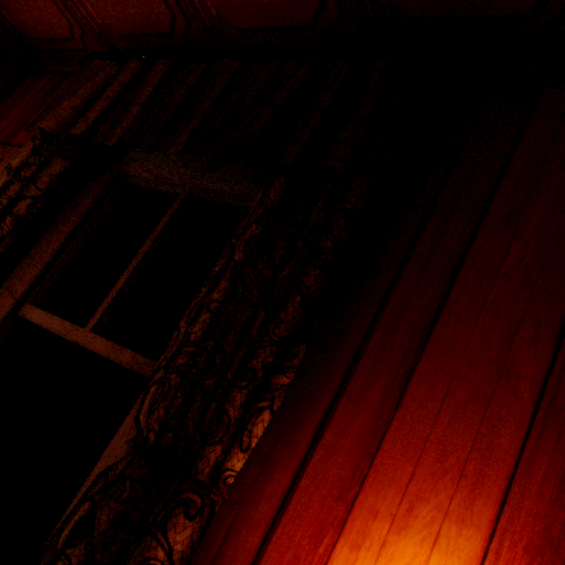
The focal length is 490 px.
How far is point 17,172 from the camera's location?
90.7 inches

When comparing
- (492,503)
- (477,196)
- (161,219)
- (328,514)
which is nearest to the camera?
(492,503)

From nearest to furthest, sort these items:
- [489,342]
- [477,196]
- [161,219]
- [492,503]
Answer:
[492,503]
[489,342]
[477,196]
[161,219]

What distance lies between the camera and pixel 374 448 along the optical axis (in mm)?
1131

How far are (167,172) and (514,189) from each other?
135 cm

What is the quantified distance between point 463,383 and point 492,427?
13cm

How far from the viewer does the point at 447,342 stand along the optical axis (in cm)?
121

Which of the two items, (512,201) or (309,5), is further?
(309,5)

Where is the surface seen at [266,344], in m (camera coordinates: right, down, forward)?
(-0.03, 0.16, 1.22)

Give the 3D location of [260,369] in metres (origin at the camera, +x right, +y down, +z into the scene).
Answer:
(-0.05, 0.22, 1.19)

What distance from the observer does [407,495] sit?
3.41ft

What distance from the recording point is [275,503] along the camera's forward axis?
1154 mm

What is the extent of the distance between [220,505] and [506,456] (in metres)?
0.71

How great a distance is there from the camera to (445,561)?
3.07 feet

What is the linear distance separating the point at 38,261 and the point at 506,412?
1876 mm

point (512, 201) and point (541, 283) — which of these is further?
point (512, 201)

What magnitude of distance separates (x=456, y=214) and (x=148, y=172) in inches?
52.6

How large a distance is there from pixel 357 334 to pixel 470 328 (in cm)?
30

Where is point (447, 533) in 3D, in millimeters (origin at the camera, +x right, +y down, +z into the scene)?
(354, 540, 964)

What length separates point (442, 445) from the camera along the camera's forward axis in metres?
1.07

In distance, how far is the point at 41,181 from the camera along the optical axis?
218cm

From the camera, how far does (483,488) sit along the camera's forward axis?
98 centimetres

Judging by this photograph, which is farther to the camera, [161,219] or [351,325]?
[161,219]
